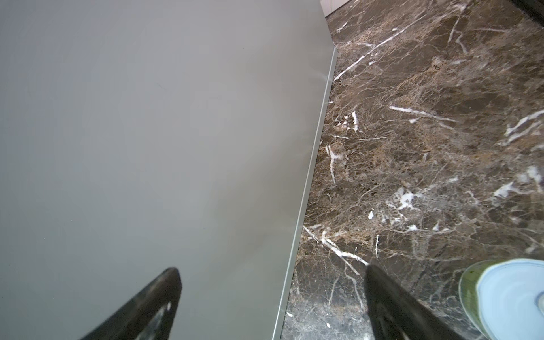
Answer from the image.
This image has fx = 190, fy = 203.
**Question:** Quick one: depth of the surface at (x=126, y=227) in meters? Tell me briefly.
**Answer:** It's 0.117 m away.

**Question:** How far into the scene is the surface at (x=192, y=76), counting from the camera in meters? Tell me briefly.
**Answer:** The depth is 0.146 m.

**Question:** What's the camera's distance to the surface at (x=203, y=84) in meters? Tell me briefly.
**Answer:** That's 0.155 m.

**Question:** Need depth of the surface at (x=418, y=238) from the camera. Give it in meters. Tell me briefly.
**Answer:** Close to 0.234 m.

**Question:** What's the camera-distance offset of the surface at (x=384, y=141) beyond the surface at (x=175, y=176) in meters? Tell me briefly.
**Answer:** Looks like 0.154 m.

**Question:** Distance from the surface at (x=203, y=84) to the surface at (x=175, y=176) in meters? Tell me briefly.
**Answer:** I get 0.073 m.

